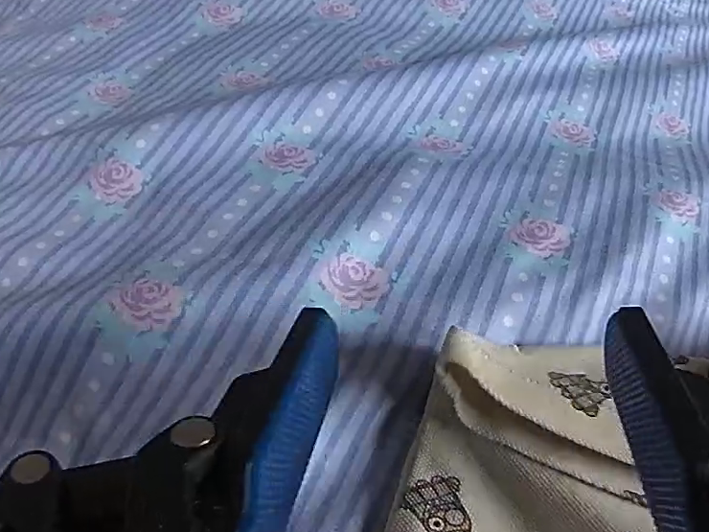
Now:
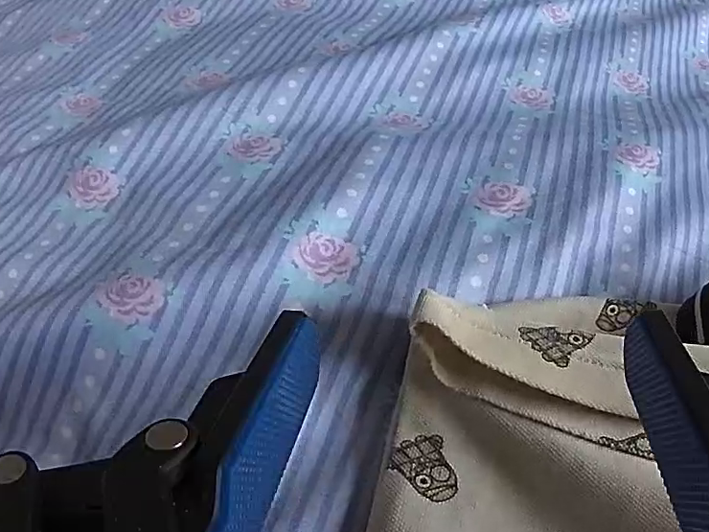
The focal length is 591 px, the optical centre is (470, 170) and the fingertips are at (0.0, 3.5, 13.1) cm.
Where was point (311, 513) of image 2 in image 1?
out of view
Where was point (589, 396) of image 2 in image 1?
[615, 447]
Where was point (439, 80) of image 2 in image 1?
[481, 106]
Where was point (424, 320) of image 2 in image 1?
[452, 360]
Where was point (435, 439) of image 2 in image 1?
[452, 481]
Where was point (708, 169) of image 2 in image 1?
out of view
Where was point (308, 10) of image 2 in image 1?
[352, 20]
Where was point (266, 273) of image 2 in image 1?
[292, 292]
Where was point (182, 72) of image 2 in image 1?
[218, 70]
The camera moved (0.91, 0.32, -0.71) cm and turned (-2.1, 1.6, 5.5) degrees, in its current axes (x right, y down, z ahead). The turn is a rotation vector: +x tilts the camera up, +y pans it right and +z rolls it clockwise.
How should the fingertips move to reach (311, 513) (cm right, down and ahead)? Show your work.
Same point in image 1: out of view, so can't triangulate
Depth by eye ≈ 13.5 cm
Right of the camera ≈ -4.3 cm
Down from the camera ≈ 9.2 cm
Offset = (right, down, depth) - fingertips = (-4.3, 9.2, 13.5) - (0.0, 3.5, 13.1) = (-4.3, 5.7, 0.4) cm
Is that point where the fingertips would close? no
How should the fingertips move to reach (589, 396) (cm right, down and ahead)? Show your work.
Same point in image 1: (615, 447)
Lens distortion: too large to triangulate
Depth by eye ≈ 15.6 cm
Right of the camera ≈ 3.4 cm
Down from the camera ≈ 6.4 cm
Offset = (right, down, depth) - fingertips = (3.4, 6.4, 15.6) - (0.0, 3.5, 13.1) = (3.4, 2.9, 2.5) cm
Is that point where the fingertips would close? no
